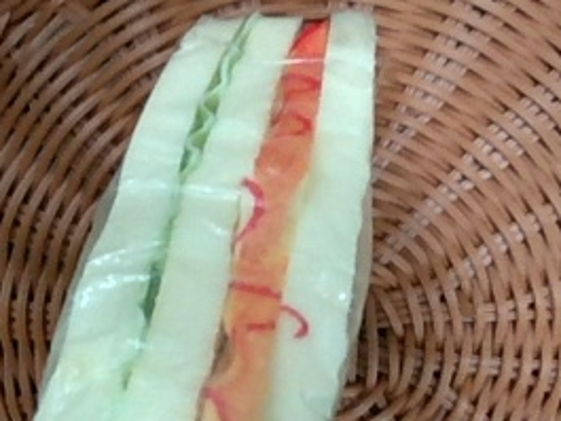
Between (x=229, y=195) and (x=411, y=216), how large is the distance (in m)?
0.07

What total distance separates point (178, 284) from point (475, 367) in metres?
0.11

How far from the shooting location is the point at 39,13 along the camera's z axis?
0.21 meters

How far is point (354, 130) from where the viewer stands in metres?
0.17

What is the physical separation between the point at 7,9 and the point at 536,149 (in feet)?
0.46

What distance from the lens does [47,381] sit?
13.7cm

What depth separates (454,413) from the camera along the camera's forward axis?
0.23m

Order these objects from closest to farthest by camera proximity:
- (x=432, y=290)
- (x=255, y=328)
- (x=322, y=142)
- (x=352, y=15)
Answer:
(x=255, y=328) < (x=322, y=142) < (x=352, y=15) < (x=432, y=290)

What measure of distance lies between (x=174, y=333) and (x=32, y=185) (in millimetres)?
102

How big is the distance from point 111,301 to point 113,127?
0.278 feet

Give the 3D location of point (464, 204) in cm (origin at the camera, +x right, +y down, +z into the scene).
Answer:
(4.8, -0.2, 21.8)

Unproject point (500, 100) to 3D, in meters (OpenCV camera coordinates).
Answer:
(0.056, -0.028, 0.212)

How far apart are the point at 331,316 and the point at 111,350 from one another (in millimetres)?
39

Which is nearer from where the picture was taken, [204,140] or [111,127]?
[204,140]

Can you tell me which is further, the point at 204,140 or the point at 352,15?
the point at 352,15

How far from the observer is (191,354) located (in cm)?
13.6

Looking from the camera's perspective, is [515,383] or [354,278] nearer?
[354,278]

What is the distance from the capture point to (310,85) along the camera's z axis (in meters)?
0.18

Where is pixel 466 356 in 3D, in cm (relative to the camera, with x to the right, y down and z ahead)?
(5.0, 3.9, 22.5)

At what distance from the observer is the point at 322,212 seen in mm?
158

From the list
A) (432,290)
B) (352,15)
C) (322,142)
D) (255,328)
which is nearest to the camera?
(255,328)

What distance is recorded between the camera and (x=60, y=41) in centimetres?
21.5

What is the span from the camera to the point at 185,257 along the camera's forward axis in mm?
149
